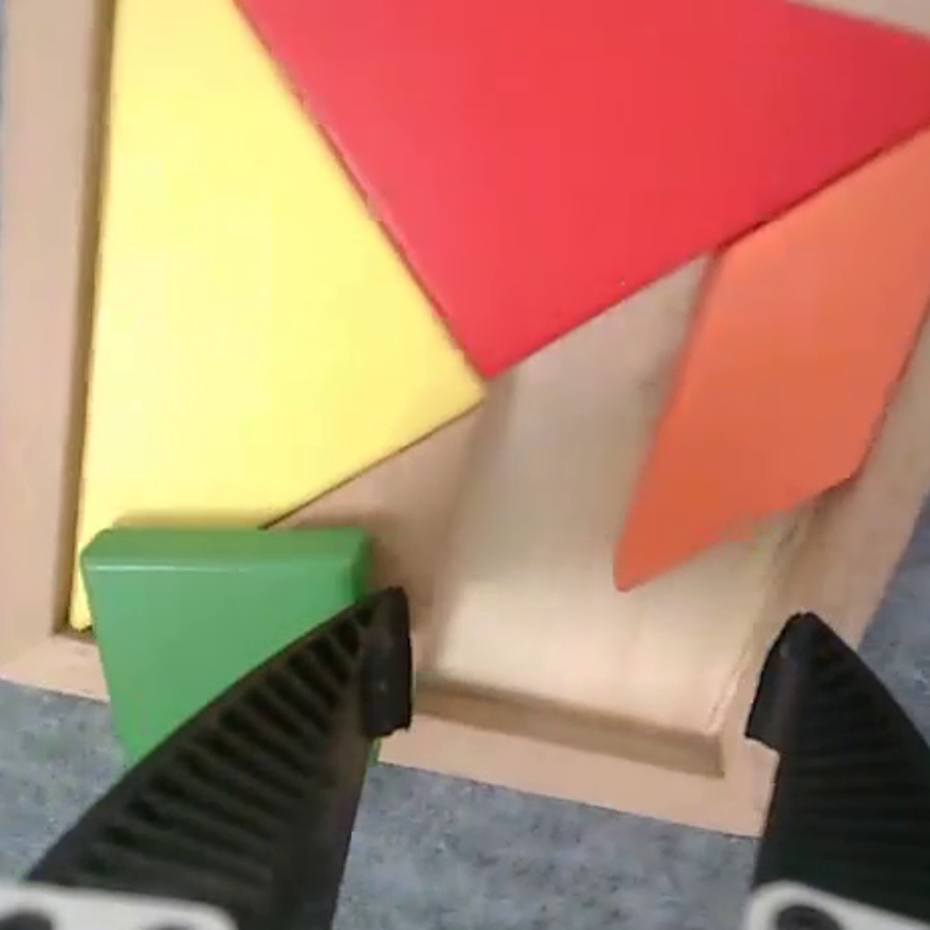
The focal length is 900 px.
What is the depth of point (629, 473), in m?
0.126
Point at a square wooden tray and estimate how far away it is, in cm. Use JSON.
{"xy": [39, 398], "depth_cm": 11.6}
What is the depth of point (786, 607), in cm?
13.1
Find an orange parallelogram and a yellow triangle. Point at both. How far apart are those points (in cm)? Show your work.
Orange parallelogram: pixel (806, 338), depth ≈ 11.2 cm
Yellow triangle: pixel (254, 338), depth ≈ 11.5 cm
Difference across the image ≈ 6.9 cm
Depth difference = 11.5 - 11.2 = 0.3 cm
Straight-line distance = √(difference across the image² + depth difference²) = √(6.9² + 0.3²) = 6.9 cm
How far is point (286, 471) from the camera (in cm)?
12.2
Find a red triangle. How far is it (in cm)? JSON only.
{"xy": [585, 137], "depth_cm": 10.4}
